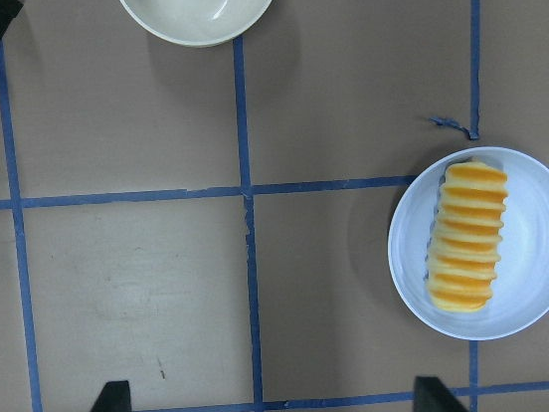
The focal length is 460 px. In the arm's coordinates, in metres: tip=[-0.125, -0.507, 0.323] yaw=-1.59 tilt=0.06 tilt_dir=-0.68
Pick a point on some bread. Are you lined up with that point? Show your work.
Bread: at (466, 235)
Spot straight below the gripper: (236, 256)
Error right in the picture ~ 0.224 m
Error up in the picture ~ 0.022 m
Picture right, in the arm's axes = (cos(yaw), sin(yaw)) = (cos(-1.59), sin(-1.59)) = (-0.019, -1.000)
Picture up, in the arm's axes = (-sin(yaw), cos(yaw)) = (1.000, -0.019)
Move = error right * picture right + error up * picture up = 0.224 * (-0.019, -1.000) + 0.022 * (1.000, -0.019) = (0.018, -0.224) m
Goal = tip + move = (-0.125, -0.507) + (0.018, -0.224) = (-0.107, -0.731) m
Distance to move = sqrt(0.018**2 + (-0.224)**2) = 0.225 m
Lined up (within 0.02 m)? 0.225 >= 0.02, so no
